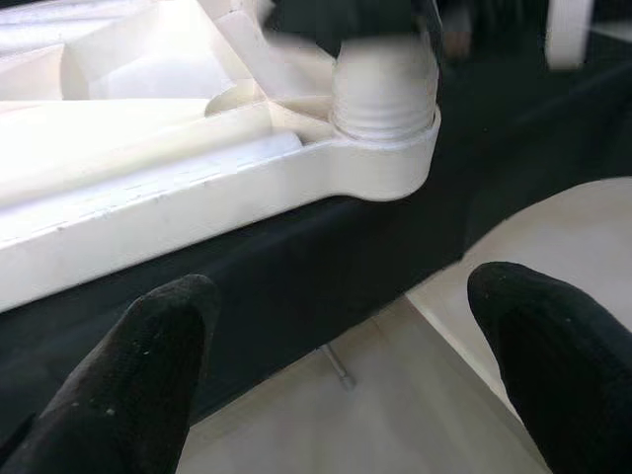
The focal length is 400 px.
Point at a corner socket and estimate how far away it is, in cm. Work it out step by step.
Location: (384, 128)
Edges: (334, 87), (436, 87)
Size in the image = 436 - 334 = 102 px
Real size ~ 4.5 cm
Depth = focal length * real size / size in the image = 400 * 4.5 / 102 = 17.6 cm
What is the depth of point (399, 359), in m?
0.859
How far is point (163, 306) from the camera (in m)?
0.076
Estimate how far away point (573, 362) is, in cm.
6.5
